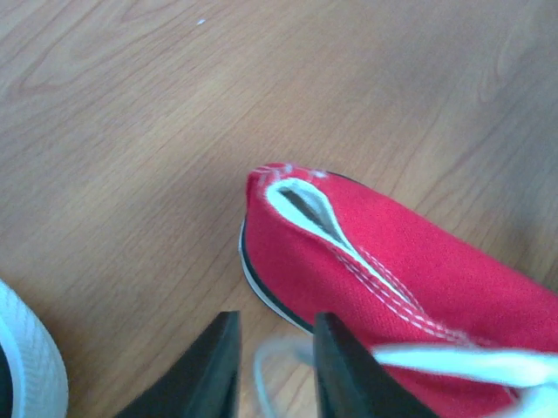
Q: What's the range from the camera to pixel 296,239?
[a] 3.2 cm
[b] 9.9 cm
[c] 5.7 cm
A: [b] 9.9 cm
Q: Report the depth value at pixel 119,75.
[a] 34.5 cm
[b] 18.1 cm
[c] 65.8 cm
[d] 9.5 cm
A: [b] 18.1 cm
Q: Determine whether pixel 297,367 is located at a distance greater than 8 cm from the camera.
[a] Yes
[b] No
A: [a] Yes
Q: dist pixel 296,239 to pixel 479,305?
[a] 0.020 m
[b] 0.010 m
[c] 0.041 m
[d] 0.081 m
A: [d] 0.081 m
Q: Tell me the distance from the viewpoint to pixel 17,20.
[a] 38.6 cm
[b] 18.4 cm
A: [b] 18.4 cm
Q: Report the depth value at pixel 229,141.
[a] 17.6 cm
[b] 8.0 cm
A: [a] 17.6 cm
